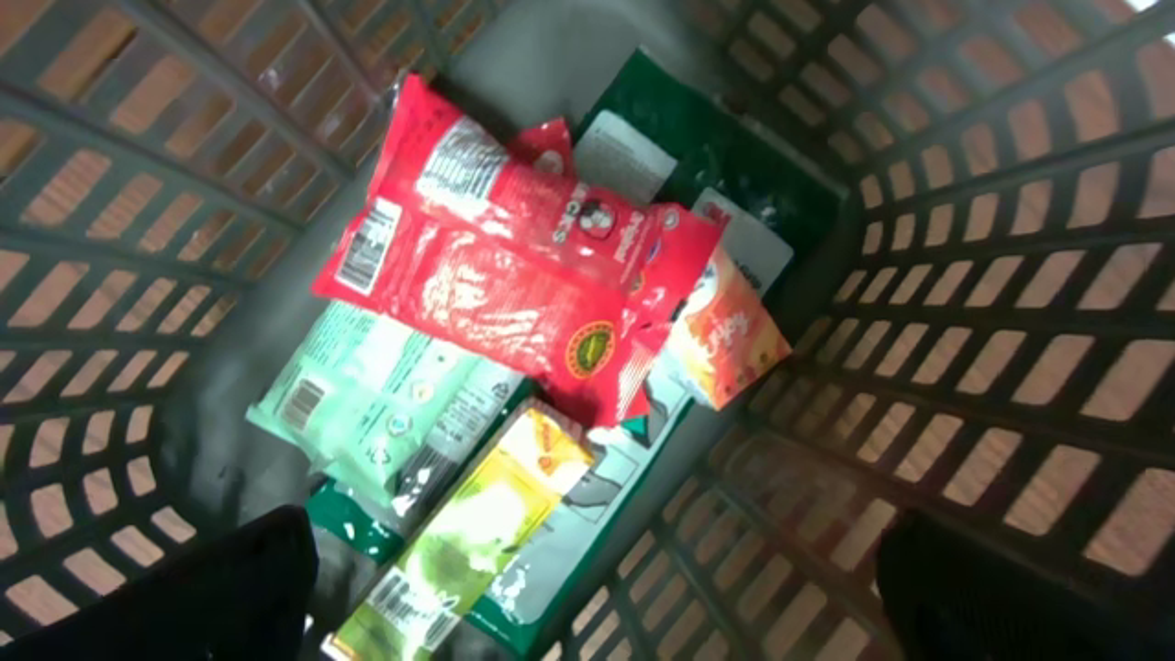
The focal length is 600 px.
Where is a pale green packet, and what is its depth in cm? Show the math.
Pixel: (369, 382)
Opposite edges: (298, 351), (429, 432)
Size in the image = sqrt((429 - 298)^2 + (432 - 351)^2) = 154 px
Physical size: about 7.6 cm
Depth = focal length * physical size / size in the image = 600 * 7.6 / 154 = 29.6 cm
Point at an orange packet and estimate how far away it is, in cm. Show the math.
Pixel: (727, 346)
Opposite edges: (688, 299), (753, 381)
Size in the image = sqrt((753 - 688)^2 + (381 - 299)^2) = 105 px
Physical size: about 5.3 cm
Depth = focal length * physical size / size in the image = 600 * 5.3 / 105 = 30.3 cm
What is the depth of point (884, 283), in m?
0.29
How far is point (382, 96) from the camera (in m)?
0.27
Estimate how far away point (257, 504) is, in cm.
30.8
